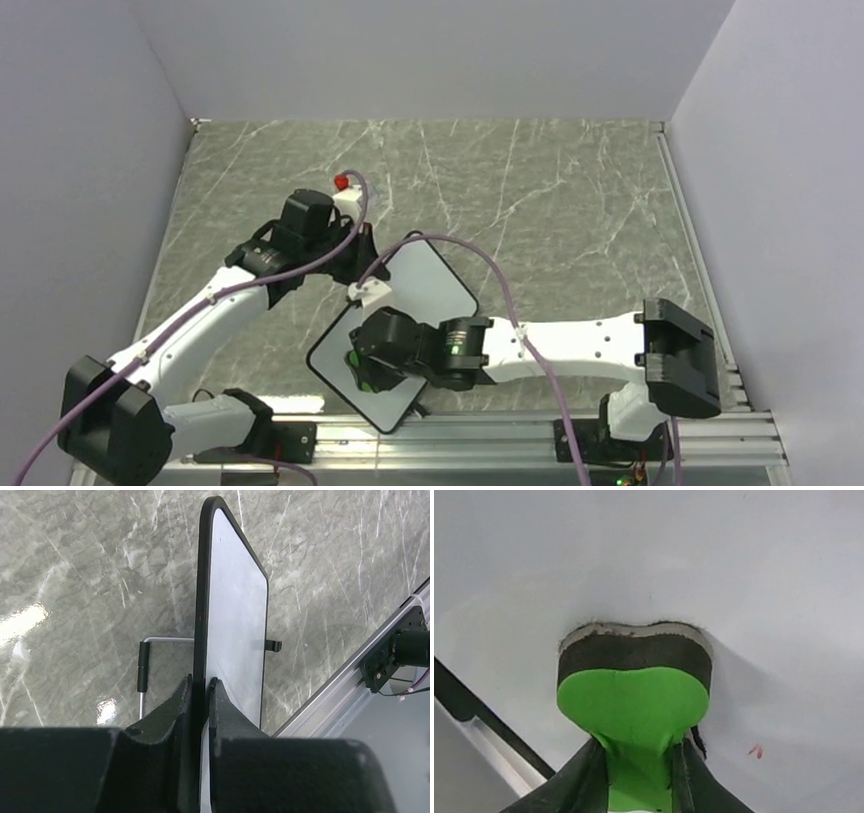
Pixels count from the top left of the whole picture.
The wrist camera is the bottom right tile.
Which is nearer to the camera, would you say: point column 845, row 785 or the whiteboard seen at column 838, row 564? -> The whiteboard seen at column 838, row 564
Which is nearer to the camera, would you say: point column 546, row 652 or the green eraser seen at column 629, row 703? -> The green eraser seen at column 629, row 703
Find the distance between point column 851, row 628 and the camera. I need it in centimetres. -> 12.9 centimetres
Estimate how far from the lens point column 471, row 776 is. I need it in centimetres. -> 30.9 centimetres
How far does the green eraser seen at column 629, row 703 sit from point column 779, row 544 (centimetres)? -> 5.0 centimetres
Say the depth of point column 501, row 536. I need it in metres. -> 0.115 metres
